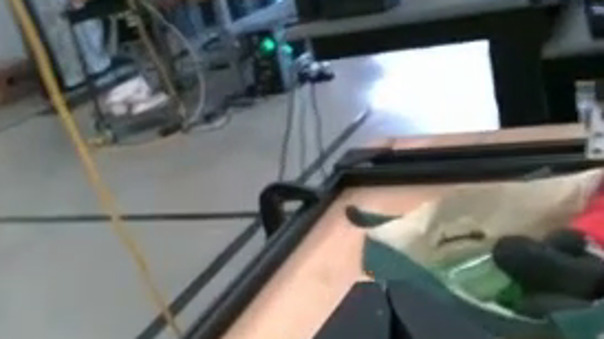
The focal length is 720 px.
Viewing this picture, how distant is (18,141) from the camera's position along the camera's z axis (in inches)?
216.48

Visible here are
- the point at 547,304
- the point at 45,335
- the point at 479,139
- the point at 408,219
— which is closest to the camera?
the point at 547,304

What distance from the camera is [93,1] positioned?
4.883 metres

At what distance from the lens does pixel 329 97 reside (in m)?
4.629

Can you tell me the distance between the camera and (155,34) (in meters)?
5.114

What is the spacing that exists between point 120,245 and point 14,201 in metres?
1.314

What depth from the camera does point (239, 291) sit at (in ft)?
2.157

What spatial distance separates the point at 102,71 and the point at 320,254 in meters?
5.061

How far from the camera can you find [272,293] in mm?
674

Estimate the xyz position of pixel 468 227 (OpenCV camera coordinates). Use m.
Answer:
(0.097, 0.034, 0.413)

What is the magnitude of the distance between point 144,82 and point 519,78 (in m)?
4.562

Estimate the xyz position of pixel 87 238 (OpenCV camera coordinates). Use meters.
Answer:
(-1.023, 0.332, 3.410)

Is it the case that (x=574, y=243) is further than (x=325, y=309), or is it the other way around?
(x=325, y=309)

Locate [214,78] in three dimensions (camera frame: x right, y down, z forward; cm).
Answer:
(-63.7, -66.9, 527.3)

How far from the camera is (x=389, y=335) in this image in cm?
8.5

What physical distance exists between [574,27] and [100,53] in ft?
15.831

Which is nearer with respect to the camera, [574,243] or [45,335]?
[574,243]

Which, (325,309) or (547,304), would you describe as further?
(325,309)

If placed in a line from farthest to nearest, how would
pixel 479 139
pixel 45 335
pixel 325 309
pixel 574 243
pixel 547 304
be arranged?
1. pixel 45 335
2. pixel 479 139
3. pixel 325 309
4. pixel 574 243
5. pixel 547 304

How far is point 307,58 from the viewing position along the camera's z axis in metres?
1.305

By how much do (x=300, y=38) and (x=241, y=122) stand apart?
3620 mm

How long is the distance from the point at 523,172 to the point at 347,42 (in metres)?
0.501

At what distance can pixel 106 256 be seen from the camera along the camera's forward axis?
3.156 m
